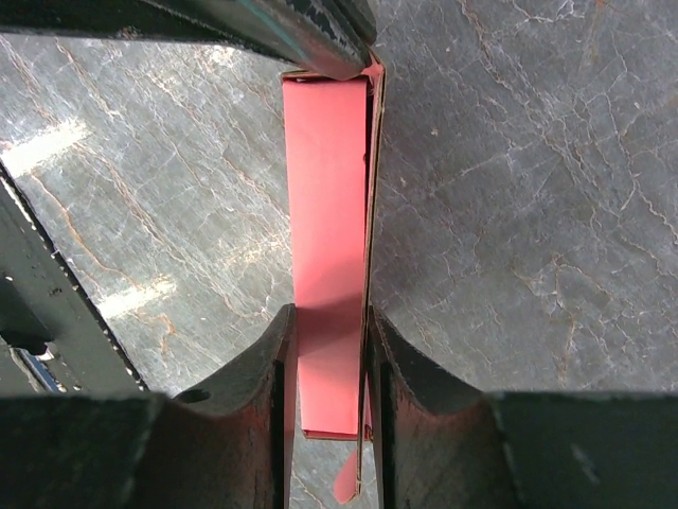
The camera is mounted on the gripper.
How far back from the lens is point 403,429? 6.4 cm.
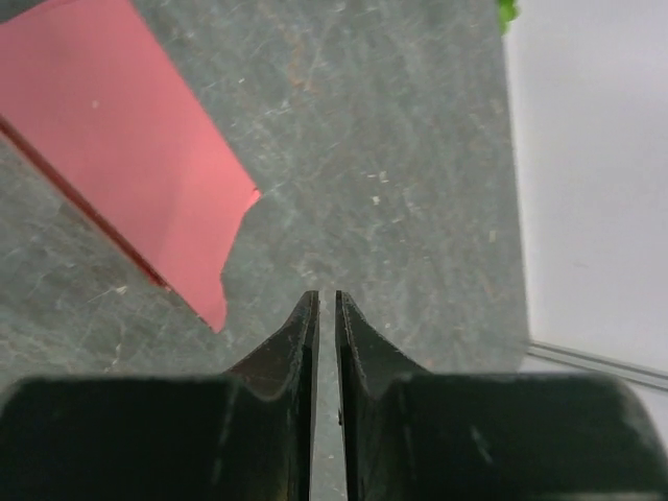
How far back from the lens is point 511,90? 59.7 cm.
